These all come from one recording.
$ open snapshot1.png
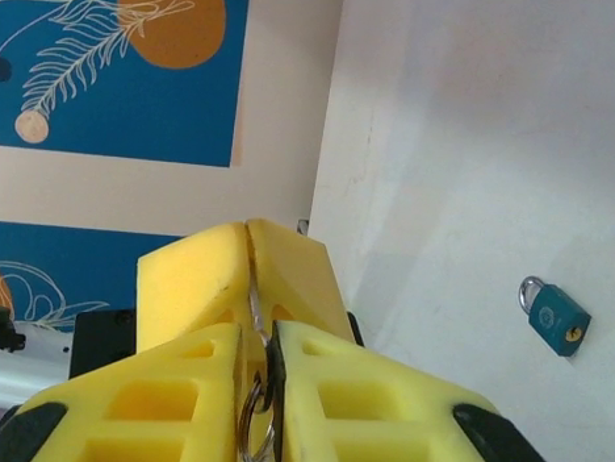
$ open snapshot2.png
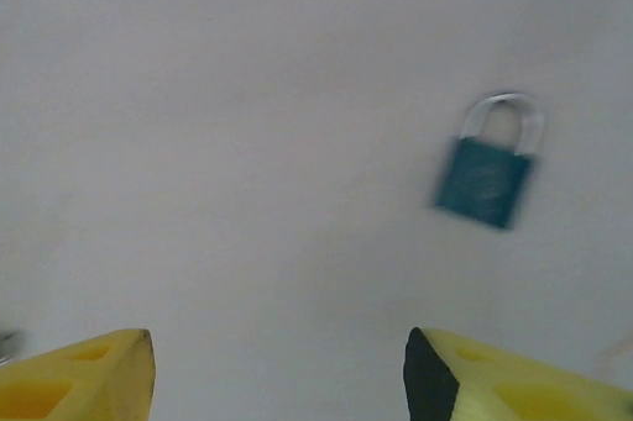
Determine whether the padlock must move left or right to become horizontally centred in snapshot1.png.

left

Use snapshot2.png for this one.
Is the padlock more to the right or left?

right

